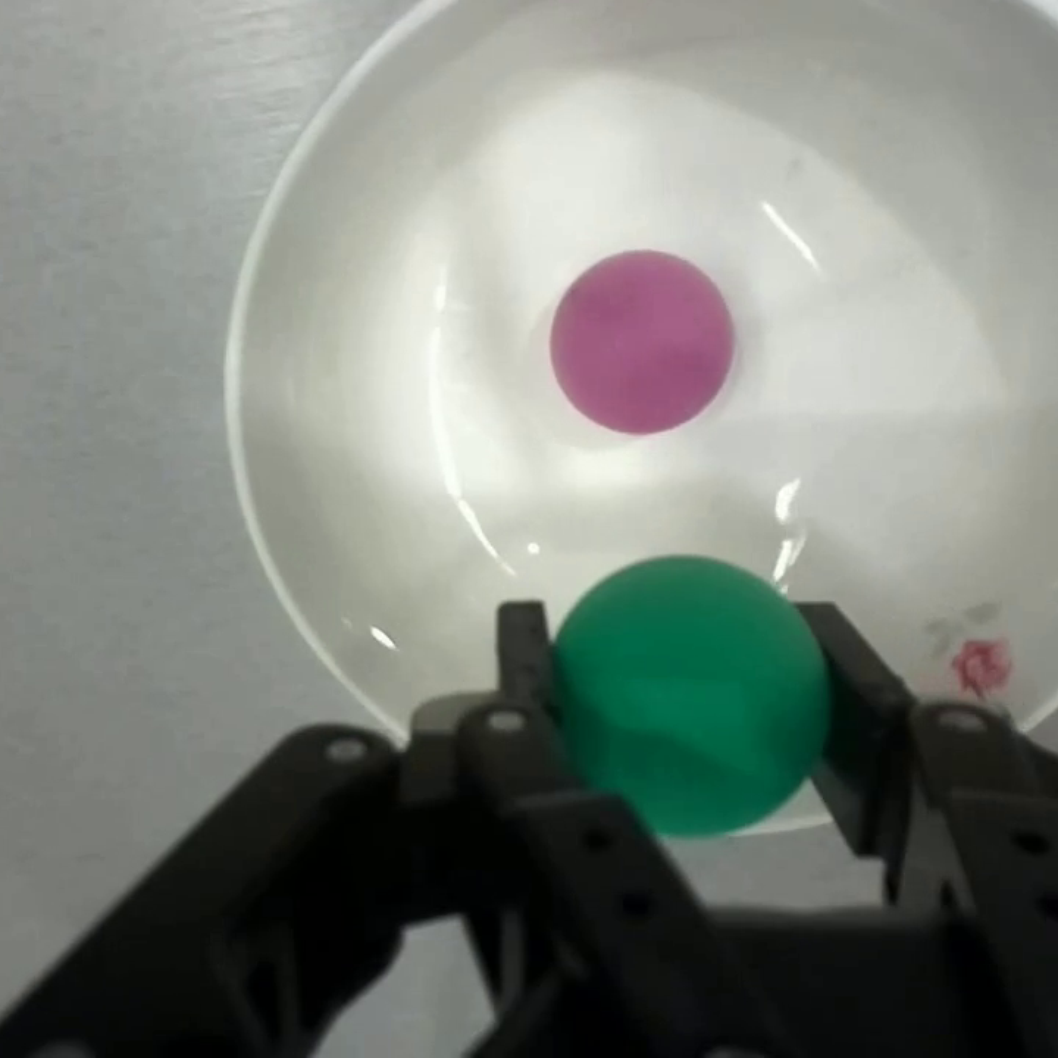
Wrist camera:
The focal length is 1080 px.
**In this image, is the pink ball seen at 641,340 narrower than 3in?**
yep

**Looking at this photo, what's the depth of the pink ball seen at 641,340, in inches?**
approx. 8.9in

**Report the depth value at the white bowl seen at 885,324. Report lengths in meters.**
approx. 0.240m

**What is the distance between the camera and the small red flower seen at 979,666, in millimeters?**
approx. 221mm

